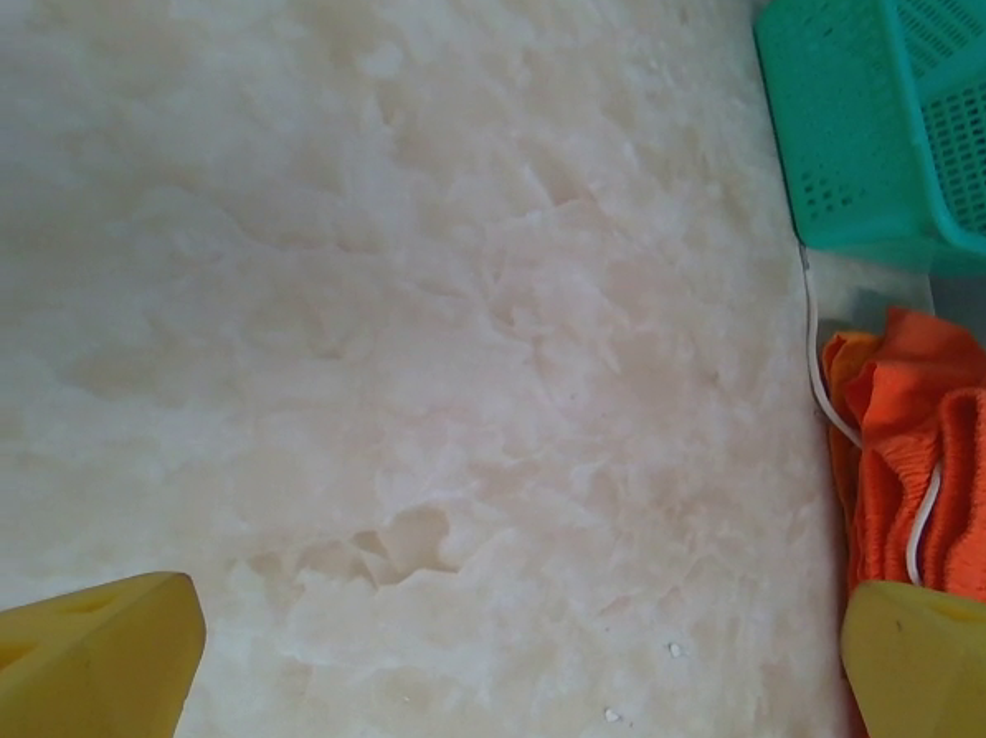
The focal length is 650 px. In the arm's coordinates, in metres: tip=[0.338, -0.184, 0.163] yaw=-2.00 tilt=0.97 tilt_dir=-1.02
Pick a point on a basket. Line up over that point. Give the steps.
Basket: pixel (919, 169)
Spot straight below the gripper: (223, 587)
Gap right in the picture: about 0.331 m
Gap up in the picture: about 0.238 m
Picture right, in the arm's axes = (cos(yaw), sin(yaw)) = (cos(-2.00), sin(-2.00)) = (-0.416, -0.909)
Picture up, in the arm's axes = (-sin(yaw), cos(yaw)) = (0.909, -0.416)
Move = gap right * picture right + gap up * picture up = 0.331 * (-0.416, -0.909) + 0.238 * (0.909, -0.416) = (0.079, -0.400) m
New position = tip + move = (0.338, -0.184) + (0.079, -0.400) = (0.417, -0.584) m
Distance to move = sqrt(0.079^2 + (-0.400)^2) = 0.408 m
Lined up before the move (within 0.02 m)? 0.408 >= 0.02, so no
